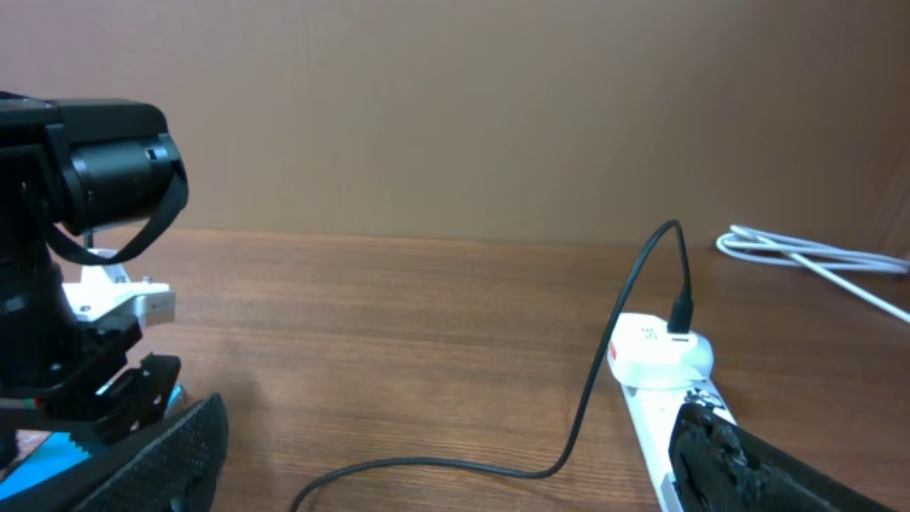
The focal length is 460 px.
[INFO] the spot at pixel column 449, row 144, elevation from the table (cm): 13.2
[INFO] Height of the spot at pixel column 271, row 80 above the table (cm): 20.6
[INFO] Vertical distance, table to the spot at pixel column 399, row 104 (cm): 17.9
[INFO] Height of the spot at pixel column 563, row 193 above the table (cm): 7.0
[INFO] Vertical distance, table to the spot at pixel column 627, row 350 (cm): 5.3
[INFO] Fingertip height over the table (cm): 18.7
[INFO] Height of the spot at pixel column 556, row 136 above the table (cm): 14.5
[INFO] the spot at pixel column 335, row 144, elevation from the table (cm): 12.7
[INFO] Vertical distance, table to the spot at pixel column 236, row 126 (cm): 14.8
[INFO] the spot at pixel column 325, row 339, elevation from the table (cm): 0.0
